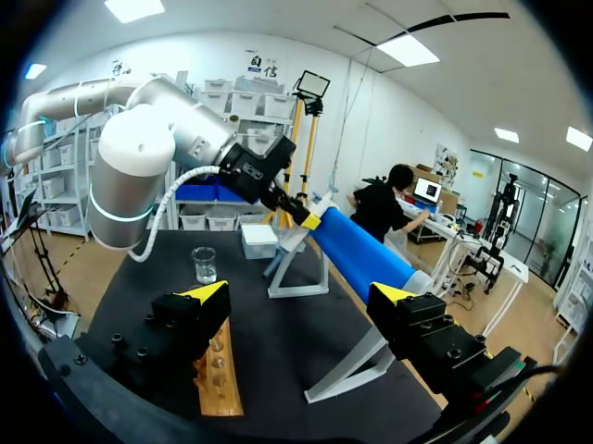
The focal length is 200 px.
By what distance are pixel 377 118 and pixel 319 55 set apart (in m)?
1.297

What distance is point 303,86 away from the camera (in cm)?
143.3

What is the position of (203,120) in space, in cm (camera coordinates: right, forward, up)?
(-12.9, 21.5, 12.8)

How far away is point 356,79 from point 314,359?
3.080 m

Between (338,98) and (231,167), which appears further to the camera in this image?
(338,98)

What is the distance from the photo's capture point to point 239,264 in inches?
22.70

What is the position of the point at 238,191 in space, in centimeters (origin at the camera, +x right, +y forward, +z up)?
(-9.0, 27.4, 3.6)

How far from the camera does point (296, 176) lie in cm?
247.6

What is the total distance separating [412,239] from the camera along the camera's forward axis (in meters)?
2.970

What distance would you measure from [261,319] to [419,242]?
3262 mm

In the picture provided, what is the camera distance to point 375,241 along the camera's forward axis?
0.229 meters

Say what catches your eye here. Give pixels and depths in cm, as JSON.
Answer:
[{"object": "blue bar", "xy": [356, 250], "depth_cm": 24.7}]

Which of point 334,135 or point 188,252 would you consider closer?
point 188,252

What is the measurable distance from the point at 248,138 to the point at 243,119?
0.954 feet

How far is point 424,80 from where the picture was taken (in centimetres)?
197.9

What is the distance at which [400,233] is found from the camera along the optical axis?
5.336 feet

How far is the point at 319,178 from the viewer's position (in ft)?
8.660

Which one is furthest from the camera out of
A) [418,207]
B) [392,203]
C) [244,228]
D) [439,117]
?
[439,117]
